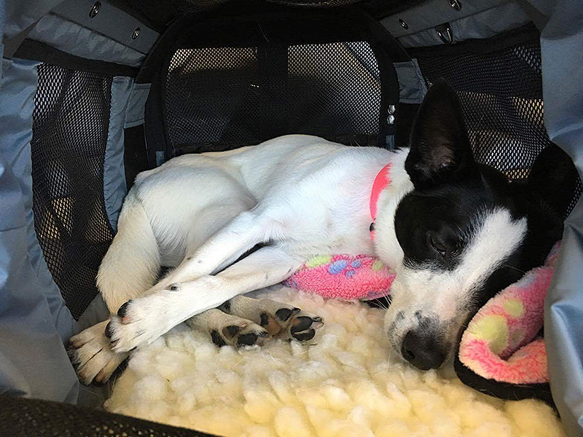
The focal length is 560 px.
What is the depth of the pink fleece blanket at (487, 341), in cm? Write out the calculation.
Endpoints: (285, 285), (547, 295)
True size: about 19.5 cm
Size in pixels = sqrt((547 - 285)^2 + (295 - 285)^2) = 262 px
Depth = focal length * true size / size in pixels = 560 * 19.5 / 262 = 41.7 cm
